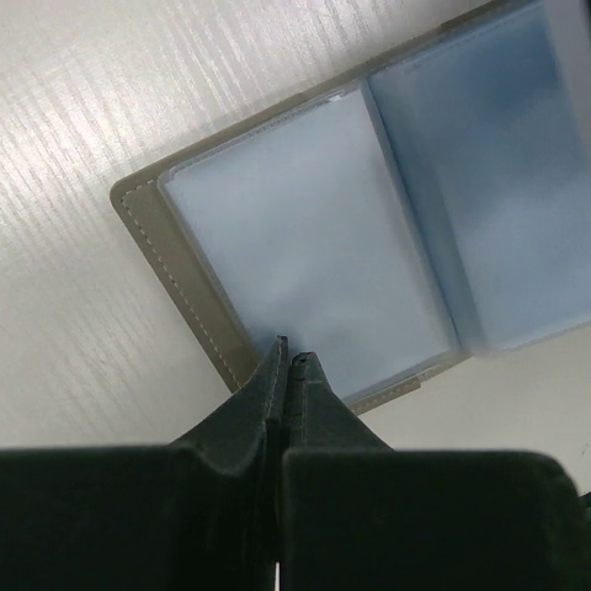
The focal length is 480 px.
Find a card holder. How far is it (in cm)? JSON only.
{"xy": [399, 221], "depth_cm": 14.5}
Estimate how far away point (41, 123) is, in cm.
12.7
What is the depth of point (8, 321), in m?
0.143
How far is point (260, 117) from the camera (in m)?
0.136
